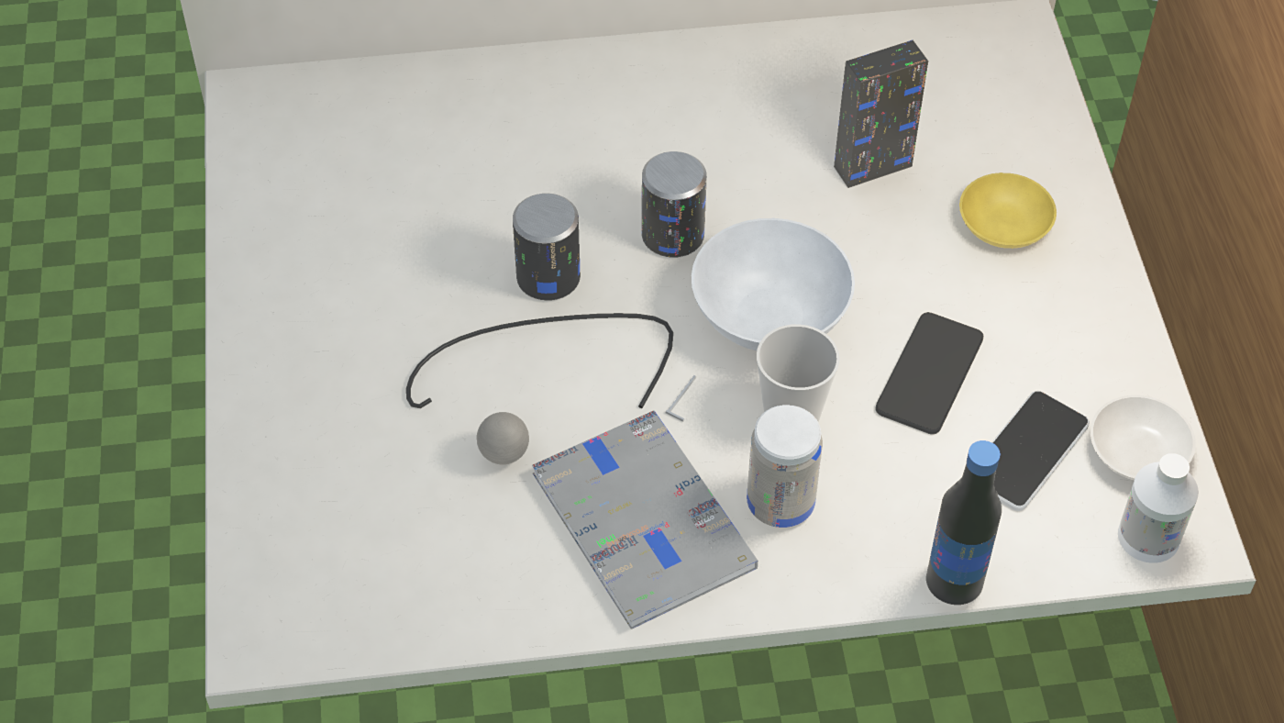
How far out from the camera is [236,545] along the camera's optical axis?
2204mm

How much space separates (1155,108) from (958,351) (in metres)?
0.670

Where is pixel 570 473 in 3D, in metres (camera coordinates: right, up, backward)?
(-0.076, -0.120, -2.241)

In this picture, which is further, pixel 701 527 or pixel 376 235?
pixel 376 235

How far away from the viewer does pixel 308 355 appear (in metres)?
2.357

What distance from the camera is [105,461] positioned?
3.263 metres

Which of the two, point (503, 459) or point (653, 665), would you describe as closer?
point (503, 459)

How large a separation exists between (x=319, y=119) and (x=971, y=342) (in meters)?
0.846

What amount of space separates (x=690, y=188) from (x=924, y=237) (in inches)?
11.82

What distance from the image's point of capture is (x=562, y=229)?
7.633 ft

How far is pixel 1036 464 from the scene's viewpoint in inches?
88.96

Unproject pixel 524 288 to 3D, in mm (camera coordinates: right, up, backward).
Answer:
(-135, 84, -2402)

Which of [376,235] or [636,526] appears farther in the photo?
[376,235]

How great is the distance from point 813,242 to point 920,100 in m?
0.217

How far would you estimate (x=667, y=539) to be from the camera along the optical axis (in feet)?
7.188

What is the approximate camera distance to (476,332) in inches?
93.35

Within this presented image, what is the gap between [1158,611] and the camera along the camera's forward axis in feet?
9.929
